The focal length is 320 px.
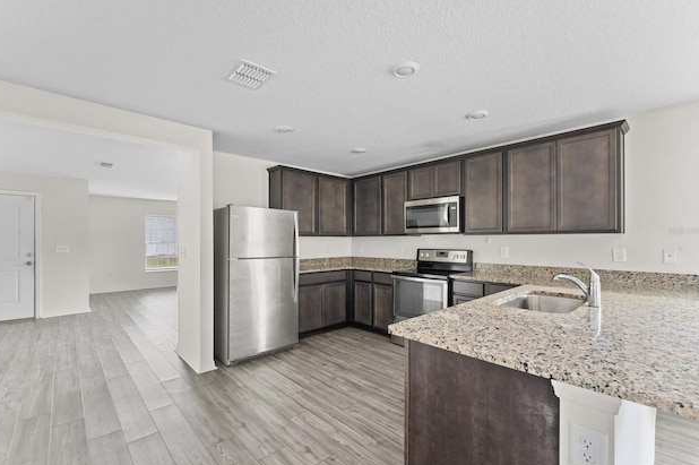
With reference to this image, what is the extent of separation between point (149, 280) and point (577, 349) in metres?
9.44

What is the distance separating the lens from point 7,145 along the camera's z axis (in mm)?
3685

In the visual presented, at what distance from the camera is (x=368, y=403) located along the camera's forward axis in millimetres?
2567

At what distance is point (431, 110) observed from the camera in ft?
8.91

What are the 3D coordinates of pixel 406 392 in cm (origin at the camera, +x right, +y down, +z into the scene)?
(24, 67, 136)

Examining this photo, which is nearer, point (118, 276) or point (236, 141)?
point (236, 141)

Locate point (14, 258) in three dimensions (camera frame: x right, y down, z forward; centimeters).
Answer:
(-539, 42, 516)

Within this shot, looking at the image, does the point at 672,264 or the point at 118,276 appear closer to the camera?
the point at 672,264

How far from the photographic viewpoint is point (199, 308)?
3210mm

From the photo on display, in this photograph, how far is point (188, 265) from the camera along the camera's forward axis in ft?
11.1

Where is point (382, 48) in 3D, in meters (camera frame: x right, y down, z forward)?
(0.19, -1.05, 1.84)

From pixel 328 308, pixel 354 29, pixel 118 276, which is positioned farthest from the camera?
pixel 118 276

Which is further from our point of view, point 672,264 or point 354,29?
point 672,264

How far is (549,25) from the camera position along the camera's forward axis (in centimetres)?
164

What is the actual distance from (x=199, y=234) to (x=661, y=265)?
413cm

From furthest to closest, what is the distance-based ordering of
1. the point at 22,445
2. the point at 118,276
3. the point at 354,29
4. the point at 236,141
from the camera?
the point at 118,276, the point at 236,141, the point at 22,445, the point at 354,29

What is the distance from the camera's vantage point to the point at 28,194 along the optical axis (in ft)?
17.1

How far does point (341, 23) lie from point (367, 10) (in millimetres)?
154

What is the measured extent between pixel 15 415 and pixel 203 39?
2.99 meters

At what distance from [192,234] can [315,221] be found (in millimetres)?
1730

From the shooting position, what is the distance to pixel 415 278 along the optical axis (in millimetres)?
3874

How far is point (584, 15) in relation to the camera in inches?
61.7

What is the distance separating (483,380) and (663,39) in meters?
2.07
